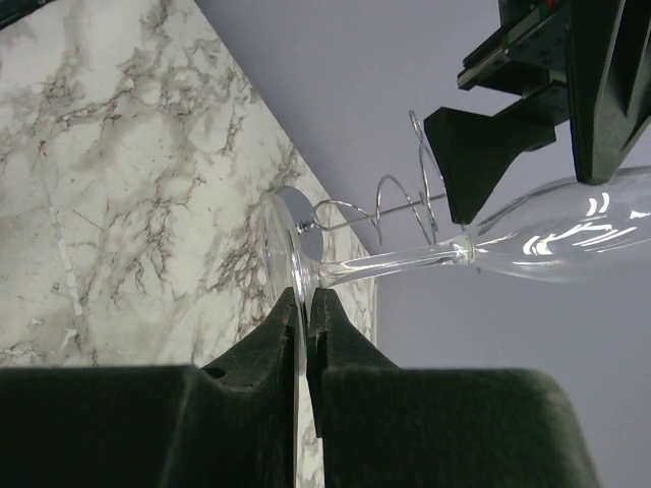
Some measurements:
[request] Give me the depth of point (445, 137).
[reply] 24.8 centimeters.
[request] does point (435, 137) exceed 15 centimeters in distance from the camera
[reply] Yes.
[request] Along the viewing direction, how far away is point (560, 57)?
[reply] 20.7 centimeters.
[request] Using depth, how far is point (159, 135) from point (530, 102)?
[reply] 36.7 centimeters.
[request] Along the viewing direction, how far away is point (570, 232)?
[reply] 17.6 centimeters.
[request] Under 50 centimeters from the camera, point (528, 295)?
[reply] No.
